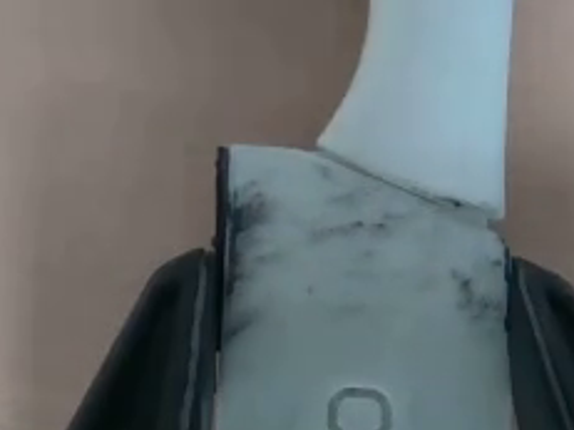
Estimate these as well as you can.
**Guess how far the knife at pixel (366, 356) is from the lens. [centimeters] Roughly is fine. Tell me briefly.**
Seen from the camera, the knife at pixel (366, 356) lies at a depth of 11 centimeters.

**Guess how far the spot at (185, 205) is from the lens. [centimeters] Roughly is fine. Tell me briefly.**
Seen from the camera, the spot at (185, 205) lies at a depth of 16 centimeters.

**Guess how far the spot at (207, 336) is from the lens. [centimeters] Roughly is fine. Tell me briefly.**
Seen from the camera, the spot at (207, 336) lies at a depth of 11 centimeters.

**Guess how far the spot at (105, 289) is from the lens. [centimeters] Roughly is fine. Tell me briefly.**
Seen from the camera, the spot at (105, 289) lies at a depth of 15 centimeters.

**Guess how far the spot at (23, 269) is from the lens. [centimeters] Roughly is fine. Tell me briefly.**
Seen from the camera, the spot at (23, 269) lies at a depth of 15 centimeters.

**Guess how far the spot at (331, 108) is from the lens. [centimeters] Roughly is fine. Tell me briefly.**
Seen from the camera, the spot at (331, 108) lies at a depth of 16 centimeters.

